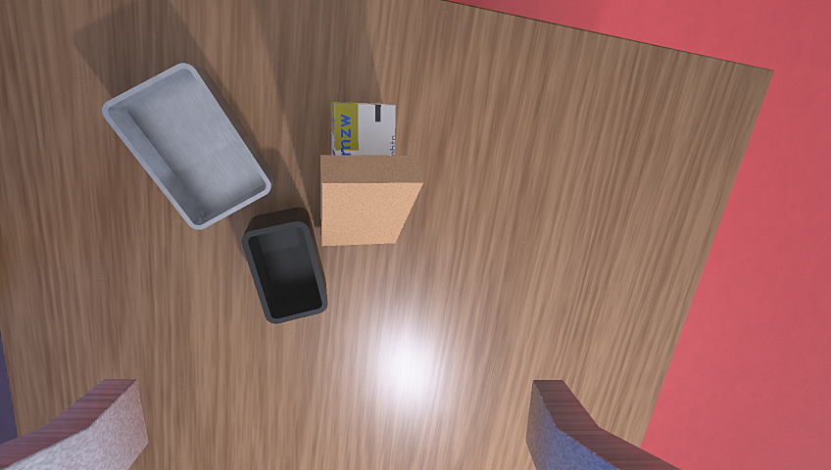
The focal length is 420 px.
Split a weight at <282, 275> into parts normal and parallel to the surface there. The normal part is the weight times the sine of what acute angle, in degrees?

90

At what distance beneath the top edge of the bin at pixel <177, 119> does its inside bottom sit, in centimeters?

4.0

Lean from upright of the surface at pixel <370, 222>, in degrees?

39

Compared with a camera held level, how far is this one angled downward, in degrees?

67

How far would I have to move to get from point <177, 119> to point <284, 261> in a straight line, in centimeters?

17.6

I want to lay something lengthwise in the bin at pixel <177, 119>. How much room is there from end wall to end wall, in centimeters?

12.1

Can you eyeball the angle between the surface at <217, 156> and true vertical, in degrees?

90

